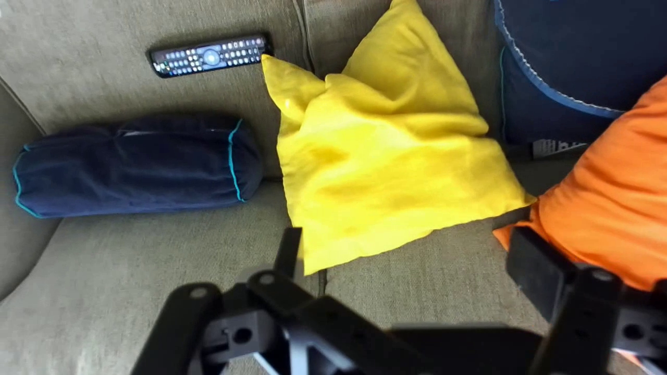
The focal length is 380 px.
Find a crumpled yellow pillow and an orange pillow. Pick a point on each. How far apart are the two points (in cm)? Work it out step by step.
Crumpled yellow pillow: pixel (385, 156), depth ≈ 56.6 cm
Orange pillow: pixel (615, 198), depth ≈ 49.8 cm
Offset in the image plane ≈ 29.5 cm
Depth offset = 56.6 - 49.8 = 6.8 cm
Straight-line distance = √(offset in the image plane² + depth offset²) = √(29.5² + 6.8²) = 30.3 cm
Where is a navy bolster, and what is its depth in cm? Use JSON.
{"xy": [135, 167], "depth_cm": 68.3}
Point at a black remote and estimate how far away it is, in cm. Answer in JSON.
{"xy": [208, 55], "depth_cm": 65.9}
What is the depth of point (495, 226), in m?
0.693
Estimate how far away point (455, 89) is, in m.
0.592
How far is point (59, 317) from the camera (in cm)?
66.1
